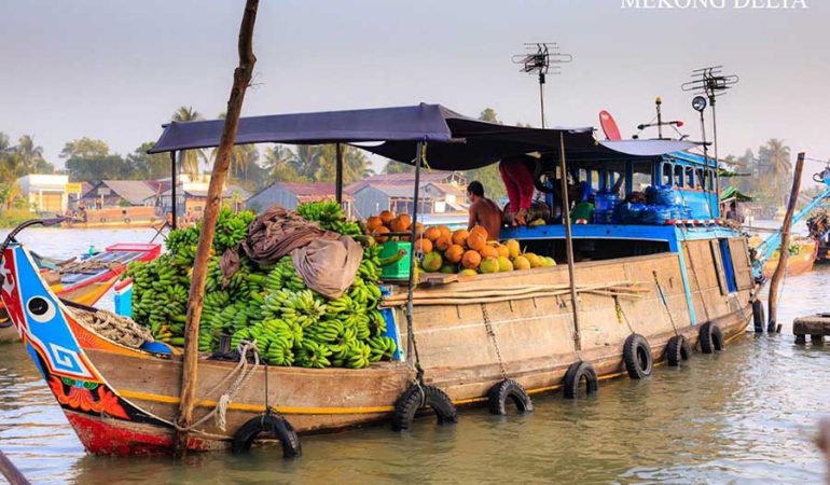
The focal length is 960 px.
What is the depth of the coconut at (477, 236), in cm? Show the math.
Edge pixels: (478, 225), (478, 251)
Physical size ≈ 26.4 cm
Size in pixels = 251 - 225 = 26 px
Distance = focal length × physical size / size in pixels = 960 × 26.4 / 26 = 974.8 cm
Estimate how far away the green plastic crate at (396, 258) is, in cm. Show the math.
Edge pixels: (394, 240), (394, 280)
Physical size ≈ 35.4 cm
Size in pixels = 280 - 240 = 40 px
Distance = focal length × physical size / size in pixels = 960 × 35.4 / 40 = 849.6 cm
